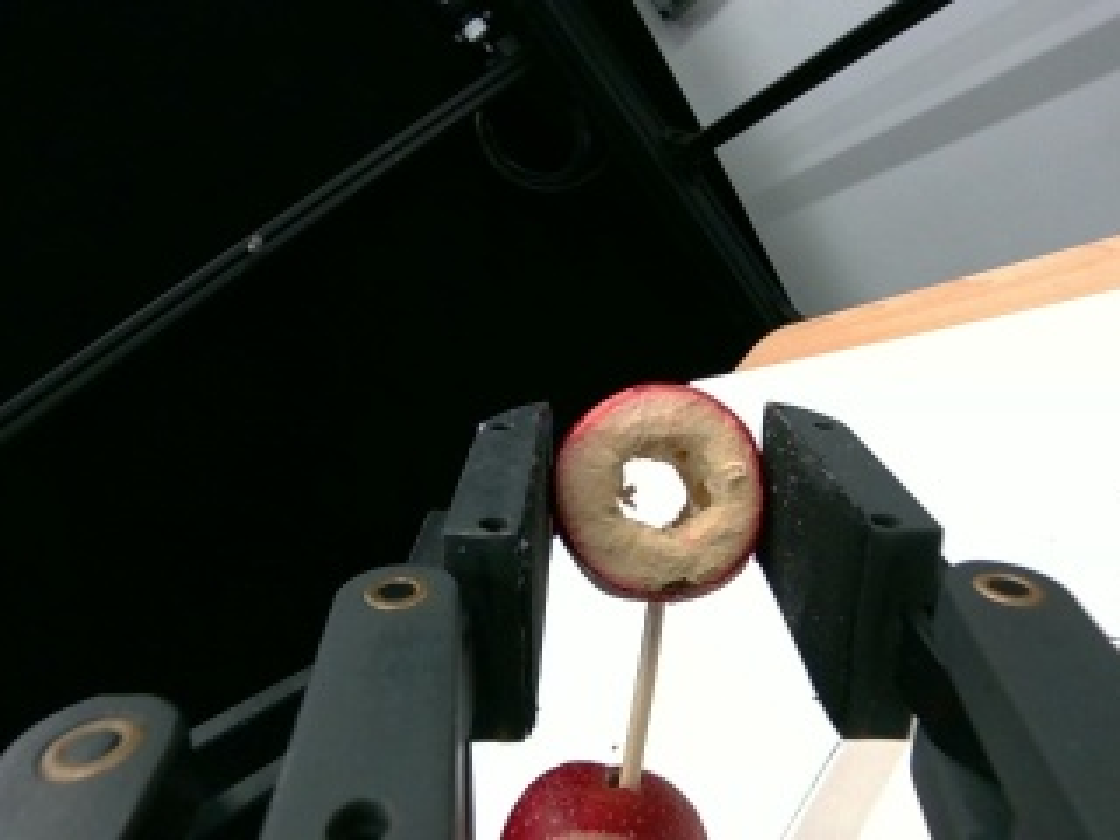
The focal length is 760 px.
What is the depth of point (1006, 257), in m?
1.440
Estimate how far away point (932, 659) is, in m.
0.066
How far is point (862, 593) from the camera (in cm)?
7.1
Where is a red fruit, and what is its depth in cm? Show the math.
Location: (575, 806)
Edges: (519, 799), (687, 799)
Apparent span = 687 - 519 = 168 px
Physical span: about 2.4 cm
Distance = focal length * physical span / apparent span = 760 * 2.4 / 168 = 10.9 cm
